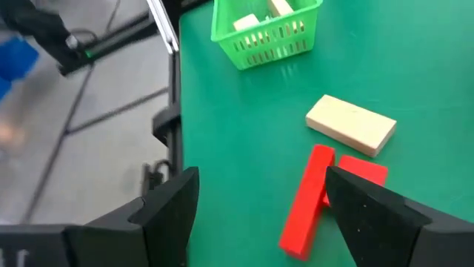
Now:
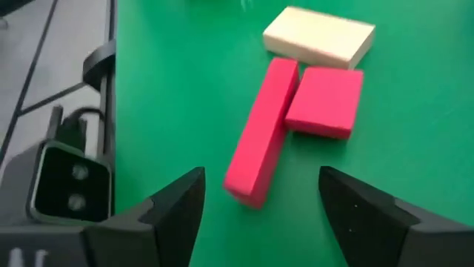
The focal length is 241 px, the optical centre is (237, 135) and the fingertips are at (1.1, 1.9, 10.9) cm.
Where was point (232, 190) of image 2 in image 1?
[286, 249]
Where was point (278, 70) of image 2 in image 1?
[320, 155]
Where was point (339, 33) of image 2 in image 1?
[367, 124]
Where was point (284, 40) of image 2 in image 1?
[323, 124]
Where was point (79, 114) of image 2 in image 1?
[157, 167]
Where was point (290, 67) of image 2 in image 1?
[329, 153]
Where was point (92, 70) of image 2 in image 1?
[159, 128]
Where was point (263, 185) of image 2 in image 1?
[309, 249]
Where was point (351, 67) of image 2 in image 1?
[377, 152]
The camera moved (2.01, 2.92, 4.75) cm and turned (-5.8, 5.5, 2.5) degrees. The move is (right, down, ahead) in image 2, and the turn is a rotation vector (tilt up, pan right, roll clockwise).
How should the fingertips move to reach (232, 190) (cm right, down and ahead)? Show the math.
In image 1: (286, 249)
Lens distortion: small
Corrected for the turn = (286, 249) rotated by (5.8, -5.5, -2.5) degrees = (265, 217)
Parallax in x = 265 − 232 = 33 px
Pixels from centre = 265 − 237 = 28 px
Depth = (focal length × move right − pixels from centre × move ahead) ÷ parallax = (241 × 2.01 − 28 × 4.75) ÷ 33 = (484.41 − 133) ÷ 33 = 351.41 ÷ 33 = 10.6 cm
Right of the camera = (x − centre x) × depth ÷ focal length = (232 − 237) × 10.6 ÷ 241 = -0.2 cm
Down from the camera = (y − centre y) × depth ÷ focal length = (190 − 135) × 10.6 ÷ 241 = 2.4 cm
Offset = (right, down, depth) − fingertips = (-0.2, 2.4, 10.6) − (1.1, 1.9, 10.9) = (-1.3, 0.5, -0.3) cm
Is that point where the fingertips would close? yes
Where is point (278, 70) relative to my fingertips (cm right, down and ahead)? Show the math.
In image 1: (320, 155)
Lens distortion: small
Corrected for the turn = (320, 155) rotated by (5.8, -5.5, -2.5) degrees = (295, 127)
Parallax in y = 127 − 70 = 57 px
Pixels from centre = 127 − 135 = -8 px
Depth = (focal length × move down − pixels from centre × move ahead) ÷ parallax = (241 × 2.92 − (-8) × 4.75) ÷ 57 = (703.72 − (-38)) ÷ 57 = 741.72 ÷ 57 = 13.0 cm
Right of the camera = (x − centre x) × depth ÷ focal length = (278 − 237) × 13.0 ÷ 241 = 2.2 cm
Down from the camera = (y − centre y) × depth ÷ focal length = (70 − 135) × 13.0 ÷ 241 = -3.5 cm
Offset = (right, down, depth) − fingertips = (2.2, -3.5, 13.0) − (1.1, 1.9, 10.9) = (1.1, -5.4, 2.1) cm
Is that point where the fingertips would close? no
